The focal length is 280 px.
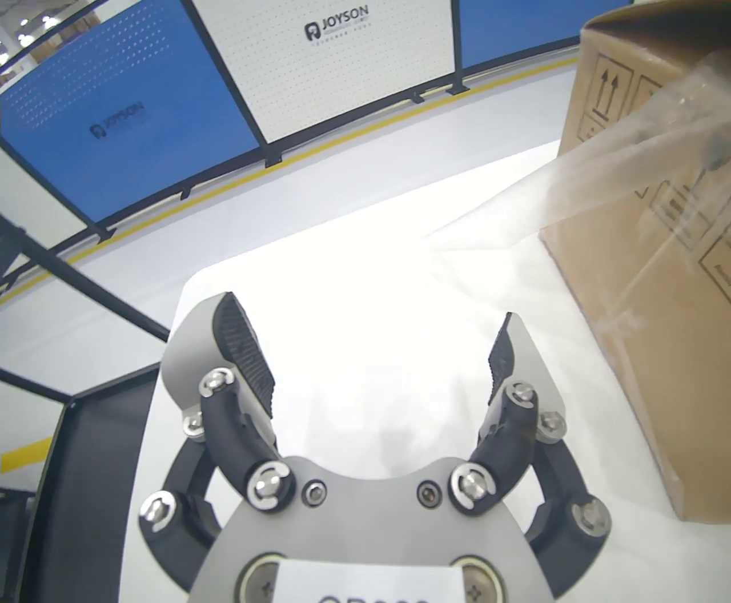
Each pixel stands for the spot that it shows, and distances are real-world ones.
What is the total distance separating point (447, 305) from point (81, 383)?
5.599 ft

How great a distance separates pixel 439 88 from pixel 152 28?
5.979 ft

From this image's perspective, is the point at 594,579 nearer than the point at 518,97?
Yes

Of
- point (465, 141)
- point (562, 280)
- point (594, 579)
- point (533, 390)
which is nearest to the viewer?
point (533, 390)

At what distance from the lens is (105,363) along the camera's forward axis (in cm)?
119.2

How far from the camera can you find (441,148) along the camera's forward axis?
5.135 ft

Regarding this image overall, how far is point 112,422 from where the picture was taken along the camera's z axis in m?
0.529

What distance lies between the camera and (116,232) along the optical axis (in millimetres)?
2035

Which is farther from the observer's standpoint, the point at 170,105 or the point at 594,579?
the point at 170,105

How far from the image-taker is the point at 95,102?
1450 millimetres

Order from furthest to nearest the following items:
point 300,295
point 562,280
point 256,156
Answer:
point 256,156, point 300,295, point 562,280

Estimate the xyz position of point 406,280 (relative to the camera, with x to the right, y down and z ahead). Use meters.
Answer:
(0.034, -0.022, 0.274)

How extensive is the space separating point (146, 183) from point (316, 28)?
5.047ft

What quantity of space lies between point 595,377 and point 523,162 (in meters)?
0.272

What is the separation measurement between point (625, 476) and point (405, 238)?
26.2 cm

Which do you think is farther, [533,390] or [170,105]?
[170,105]

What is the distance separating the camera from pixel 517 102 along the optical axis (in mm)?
1680

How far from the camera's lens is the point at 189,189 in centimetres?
201.8

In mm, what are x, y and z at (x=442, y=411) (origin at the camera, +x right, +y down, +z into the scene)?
(51, 79, 196)

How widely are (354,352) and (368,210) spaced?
0.198 m

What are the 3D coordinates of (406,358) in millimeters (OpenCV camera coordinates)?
(28, 47, 227)

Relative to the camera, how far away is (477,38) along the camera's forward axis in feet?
5.740

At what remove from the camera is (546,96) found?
5.417ft
